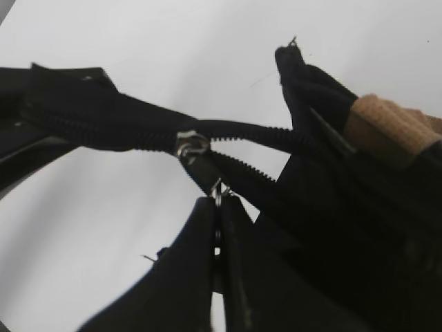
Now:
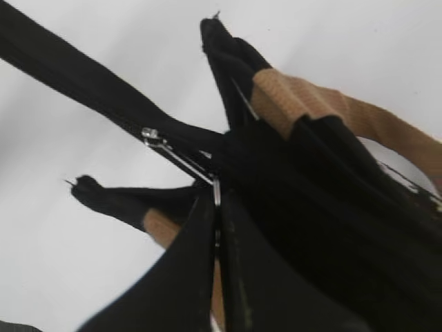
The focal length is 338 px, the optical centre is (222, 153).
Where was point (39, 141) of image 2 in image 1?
[100, 197]
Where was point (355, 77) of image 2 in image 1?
[433, 91]
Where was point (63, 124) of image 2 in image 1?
[121, 178]
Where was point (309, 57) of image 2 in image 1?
[374, 77]
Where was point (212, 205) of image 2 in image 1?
on the gripper
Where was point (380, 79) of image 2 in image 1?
out of view
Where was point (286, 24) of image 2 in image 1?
[342, 46]
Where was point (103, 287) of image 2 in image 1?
out of view
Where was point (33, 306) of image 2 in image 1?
out of view
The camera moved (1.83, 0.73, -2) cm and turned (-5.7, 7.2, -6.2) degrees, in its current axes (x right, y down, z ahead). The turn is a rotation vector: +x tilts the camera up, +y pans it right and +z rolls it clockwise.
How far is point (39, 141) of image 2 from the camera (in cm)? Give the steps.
Same point in image 1: (100, 197)
Lens distortion: small
Without the rotation = (100, 197) rotated by (5.7, -7.2, 6.2) degrees = (48, 148)
Parallax in x = 48 - 39 = 9 px, too small to triangulate
Depth by eye: about 35.3 cm
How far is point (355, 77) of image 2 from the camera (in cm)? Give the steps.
Same point in image 1: (433, 91)
Lens distortion: small
Without the rotation = (433, 91) rotated by (5.7, -7.2, 6.2) degrees = (388, 81)
Parallax in x = 388 - 355 = 33 px
Pixels from centre = 388 - 222 = 166 px
Depth = (focal length * move right - pixels from centre * move ahead) / parallax = (338 * 1.83 - 166 * (-2)) / 33 = (618.54 - (-332)) / 33 = 950.54 / 33 = 28.8 cm
